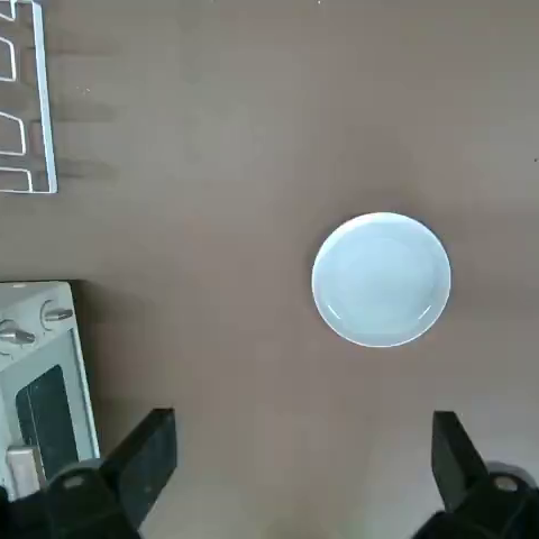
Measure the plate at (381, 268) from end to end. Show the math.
Actual size ≈ 18.7 cm
Endpoints: (312, 279), (450, 279)
Size in pixels = 450 − 312 = 138 px
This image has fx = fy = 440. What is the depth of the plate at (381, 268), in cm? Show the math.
Depth = focal length × actual size / size in pixels = 440 × 18.7 / 138 = 59.6 cm
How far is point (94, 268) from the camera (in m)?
0.604
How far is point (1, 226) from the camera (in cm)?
59.2
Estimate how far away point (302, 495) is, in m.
0.686
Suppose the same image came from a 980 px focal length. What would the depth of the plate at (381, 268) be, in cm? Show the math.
Depth = focal length × actual size / size in pixels = 980 × 18.7 / 138 = 132.8 cm
